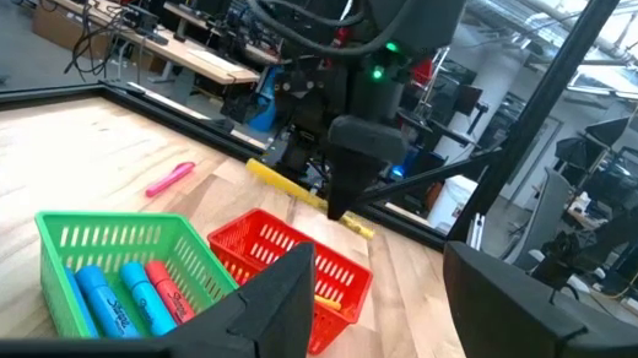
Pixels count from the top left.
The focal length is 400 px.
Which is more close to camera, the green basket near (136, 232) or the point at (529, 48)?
The green basket near (136, 232).

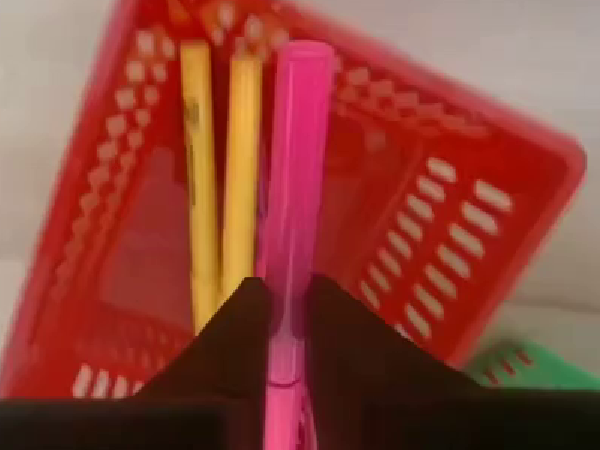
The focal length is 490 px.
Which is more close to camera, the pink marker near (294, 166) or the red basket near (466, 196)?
The pink marker.

